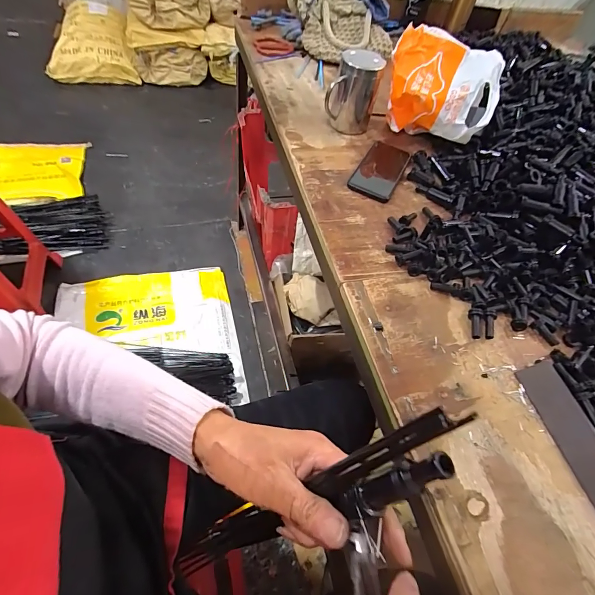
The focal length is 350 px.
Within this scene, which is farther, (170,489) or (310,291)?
(310,291)

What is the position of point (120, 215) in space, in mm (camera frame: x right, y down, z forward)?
(-733, -337, 1452)

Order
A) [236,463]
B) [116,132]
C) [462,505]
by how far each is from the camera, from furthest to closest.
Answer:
[116,132] → [462,505] → [236,463]

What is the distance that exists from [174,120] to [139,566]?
194.6 cm

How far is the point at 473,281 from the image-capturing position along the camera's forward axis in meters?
0.49

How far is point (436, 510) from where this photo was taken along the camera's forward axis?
330 millimetres

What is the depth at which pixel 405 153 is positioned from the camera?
662 millimetres

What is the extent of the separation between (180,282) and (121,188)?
1.900 ft

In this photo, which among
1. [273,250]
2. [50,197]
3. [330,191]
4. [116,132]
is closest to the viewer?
[330,191]

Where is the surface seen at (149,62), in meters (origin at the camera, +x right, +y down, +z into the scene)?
(-0.786, -1.244, 1.864)

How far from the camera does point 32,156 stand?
59.11 inches

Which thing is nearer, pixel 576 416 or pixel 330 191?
pixel 576 416

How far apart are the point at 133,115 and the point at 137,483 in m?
1.89

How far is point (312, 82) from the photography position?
768 mm

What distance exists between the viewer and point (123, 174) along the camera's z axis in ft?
5.16

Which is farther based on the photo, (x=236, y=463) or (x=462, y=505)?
(x=462, y=505)

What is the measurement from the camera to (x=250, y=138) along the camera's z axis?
42.37 inches

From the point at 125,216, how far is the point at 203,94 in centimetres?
102.5

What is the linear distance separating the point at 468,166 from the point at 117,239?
4.006ft

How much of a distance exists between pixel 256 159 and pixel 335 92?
0.53 meters

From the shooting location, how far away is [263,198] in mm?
895

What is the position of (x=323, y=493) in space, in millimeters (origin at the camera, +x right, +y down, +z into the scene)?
(17, 129, 230)

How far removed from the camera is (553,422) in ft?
1.28
